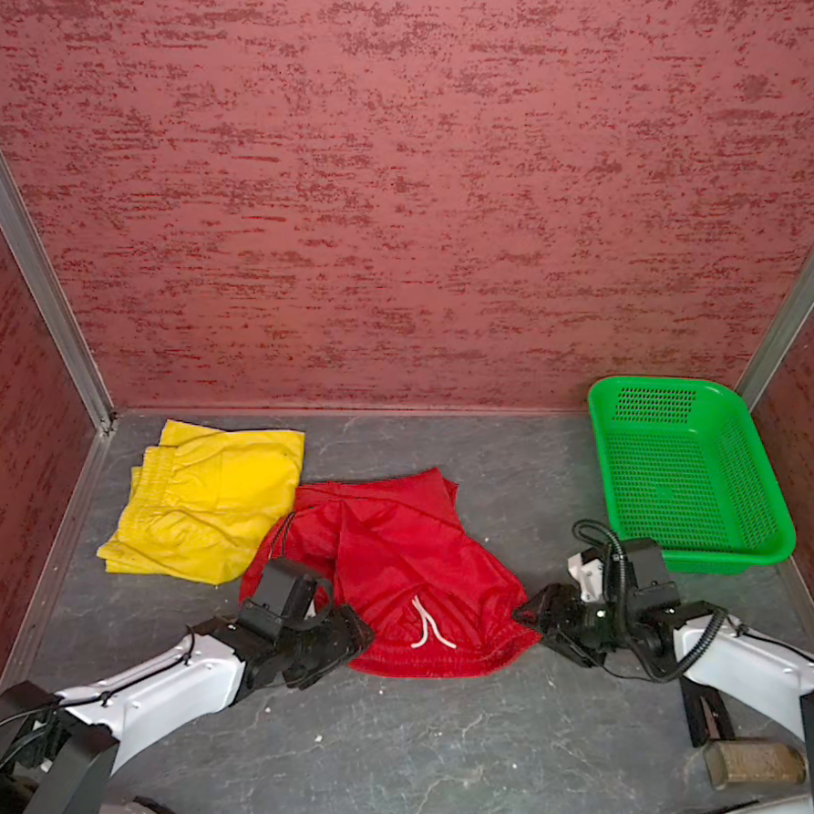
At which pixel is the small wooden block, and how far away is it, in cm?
(728, 762), 80.0 cm
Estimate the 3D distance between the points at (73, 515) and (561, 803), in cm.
89.7
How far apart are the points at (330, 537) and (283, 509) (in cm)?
12.7
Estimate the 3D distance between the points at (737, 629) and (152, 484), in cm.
86.7
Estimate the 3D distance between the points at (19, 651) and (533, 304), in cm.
96.5
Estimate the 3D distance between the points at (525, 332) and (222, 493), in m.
0.576
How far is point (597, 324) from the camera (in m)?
1.112
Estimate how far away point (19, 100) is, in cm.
85.4
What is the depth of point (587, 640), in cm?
80.3
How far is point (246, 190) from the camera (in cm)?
93.7
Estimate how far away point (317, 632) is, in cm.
79.5
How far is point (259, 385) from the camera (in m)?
1.226
